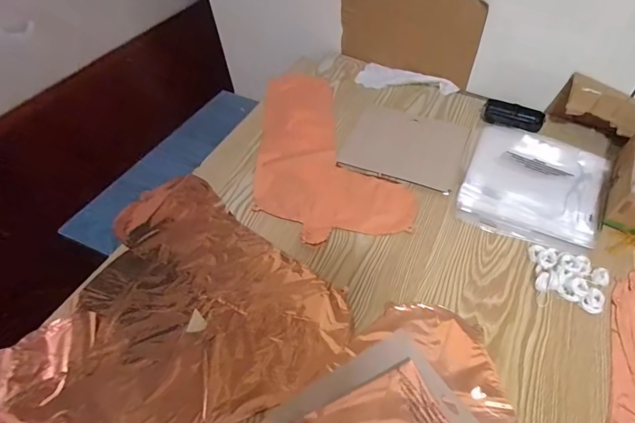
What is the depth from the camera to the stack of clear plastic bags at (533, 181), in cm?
62.3
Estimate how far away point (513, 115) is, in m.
0.706
